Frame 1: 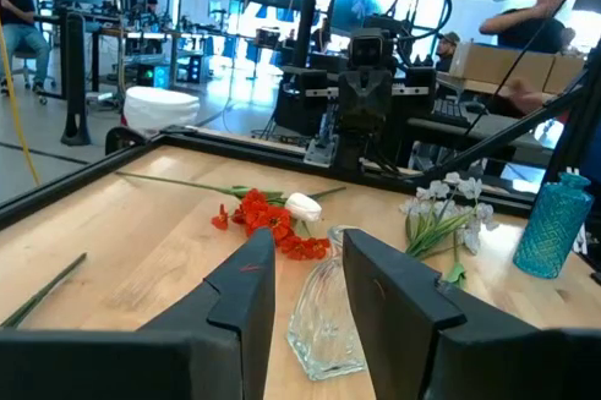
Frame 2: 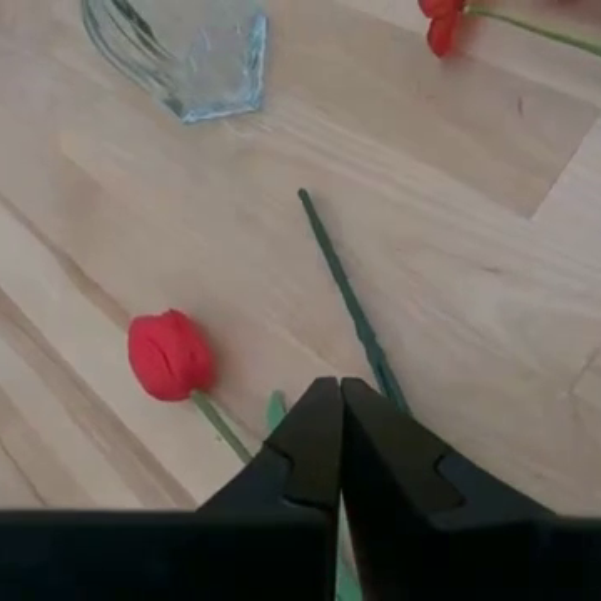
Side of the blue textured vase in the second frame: left.
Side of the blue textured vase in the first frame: right.
